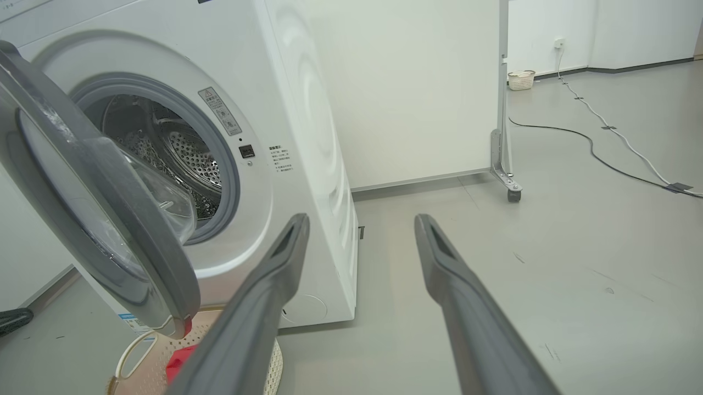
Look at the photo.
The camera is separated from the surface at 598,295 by 56 cm.
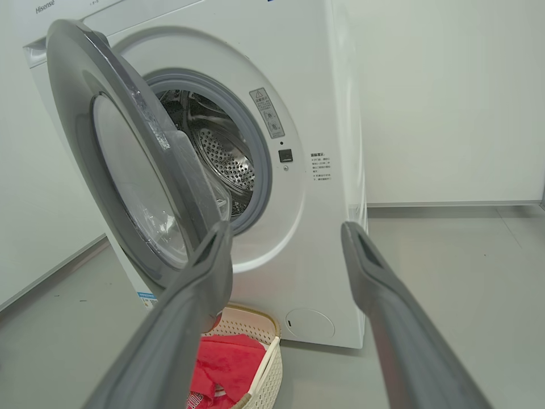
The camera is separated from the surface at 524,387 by 47 cm.
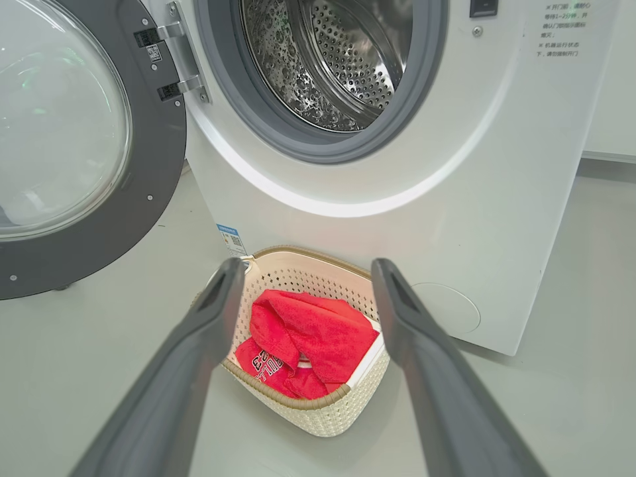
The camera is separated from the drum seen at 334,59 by 71 cm.
